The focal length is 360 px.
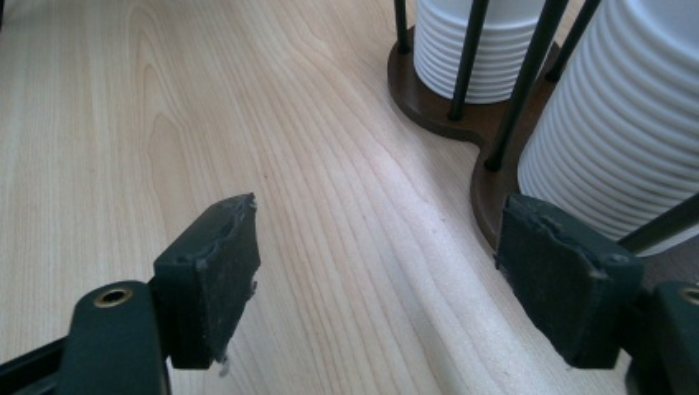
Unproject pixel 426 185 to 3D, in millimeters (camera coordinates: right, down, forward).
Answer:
(43, -7, 198)

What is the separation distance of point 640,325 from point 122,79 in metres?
0.332

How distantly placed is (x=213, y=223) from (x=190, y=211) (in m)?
0.140

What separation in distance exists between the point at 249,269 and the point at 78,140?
0.234 m

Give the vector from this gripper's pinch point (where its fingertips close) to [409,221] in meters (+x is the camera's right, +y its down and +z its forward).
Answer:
(0.023, 0.006, 0.076)

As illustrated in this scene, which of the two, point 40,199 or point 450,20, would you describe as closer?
point 450,20

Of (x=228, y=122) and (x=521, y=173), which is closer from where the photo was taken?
(x=521, y=173)

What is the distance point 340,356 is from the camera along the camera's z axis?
0.160 metres

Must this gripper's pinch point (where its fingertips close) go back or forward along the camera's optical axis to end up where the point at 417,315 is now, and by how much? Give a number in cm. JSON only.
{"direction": "forward", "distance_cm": 5.2}

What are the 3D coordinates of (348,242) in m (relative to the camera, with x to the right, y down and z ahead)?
(0.000, 0.024, 0.187)

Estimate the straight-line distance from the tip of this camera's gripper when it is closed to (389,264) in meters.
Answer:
0.072

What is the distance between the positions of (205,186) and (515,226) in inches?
7.13

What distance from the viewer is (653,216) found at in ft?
0.409

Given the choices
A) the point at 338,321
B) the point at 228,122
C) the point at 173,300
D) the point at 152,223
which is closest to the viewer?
the point at 173,300

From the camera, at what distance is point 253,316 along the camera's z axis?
6.84 inches

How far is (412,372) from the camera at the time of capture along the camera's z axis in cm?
15.3

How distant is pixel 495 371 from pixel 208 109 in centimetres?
23.0

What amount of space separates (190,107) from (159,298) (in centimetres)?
21.6

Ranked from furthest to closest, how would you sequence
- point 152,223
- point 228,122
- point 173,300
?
1. point 228,122
2. point 152,223
3. point 173,300

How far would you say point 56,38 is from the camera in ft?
1.035

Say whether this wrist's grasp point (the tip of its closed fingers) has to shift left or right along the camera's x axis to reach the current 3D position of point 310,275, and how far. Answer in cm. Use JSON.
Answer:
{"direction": "left", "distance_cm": 2.8}

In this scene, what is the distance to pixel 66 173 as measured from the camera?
0.235m

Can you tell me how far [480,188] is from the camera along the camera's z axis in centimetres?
18.1

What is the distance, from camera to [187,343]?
68 millimetres

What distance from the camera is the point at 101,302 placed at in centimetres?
6.3

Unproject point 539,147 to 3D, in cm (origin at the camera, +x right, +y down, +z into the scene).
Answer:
(8.1, -2.1, 15.2)

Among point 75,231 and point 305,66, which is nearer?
point 75,231
